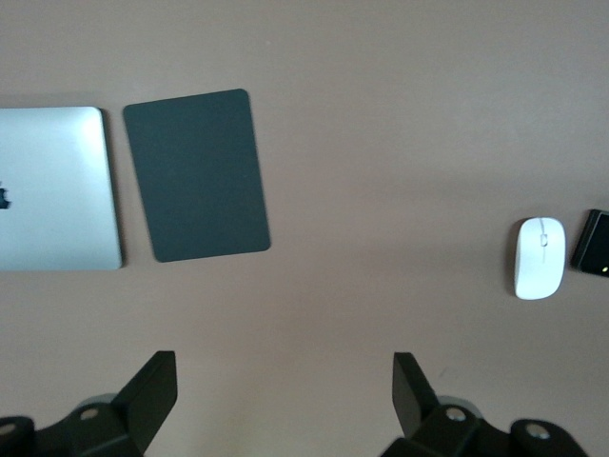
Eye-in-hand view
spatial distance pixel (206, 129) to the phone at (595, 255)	0.530 m.
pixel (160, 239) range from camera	0.498 m.
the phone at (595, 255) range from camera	0.481 m.
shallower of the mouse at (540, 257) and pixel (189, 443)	The mouse at (540, 257).
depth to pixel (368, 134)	0.464 m.
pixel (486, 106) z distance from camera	0.454 m.
